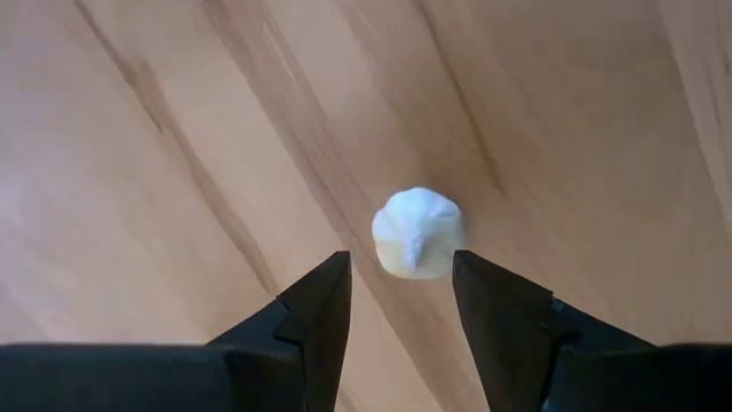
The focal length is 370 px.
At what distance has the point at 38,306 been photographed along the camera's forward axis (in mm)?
205

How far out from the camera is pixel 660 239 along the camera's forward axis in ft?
0.47

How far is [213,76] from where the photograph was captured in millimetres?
148

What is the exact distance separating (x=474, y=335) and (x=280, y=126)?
0.354 ft

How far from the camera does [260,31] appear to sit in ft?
0.46

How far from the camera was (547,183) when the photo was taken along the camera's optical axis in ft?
0.47

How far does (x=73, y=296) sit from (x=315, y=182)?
0.510 feet

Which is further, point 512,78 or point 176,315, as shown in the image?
point 176,315

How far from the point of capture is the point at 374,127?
14.6 centimetres

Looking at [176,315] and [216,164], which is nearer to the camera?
[216,164]

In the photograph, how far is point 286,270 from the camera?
17.3 cm

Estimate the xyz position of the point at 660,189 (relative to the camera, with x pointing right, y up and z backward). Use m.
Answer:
(0.109, 0.008, -0.137)

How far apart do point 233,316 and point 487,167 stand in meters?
0.14

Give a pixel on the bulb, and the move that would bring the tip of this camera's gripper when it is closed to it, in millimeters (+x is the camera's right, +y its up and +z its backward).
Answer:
[418, 232], offset (6, 11, -16)

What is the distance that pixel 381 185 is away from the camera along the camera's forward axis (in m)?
0.15

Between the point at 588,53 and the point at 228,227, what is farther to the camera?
the point at 228,227

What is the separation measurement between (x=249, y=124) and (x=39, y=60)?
0.316ft

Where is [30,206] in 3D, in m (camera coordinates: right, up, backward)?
(-0.169, 0.002, -0.183)
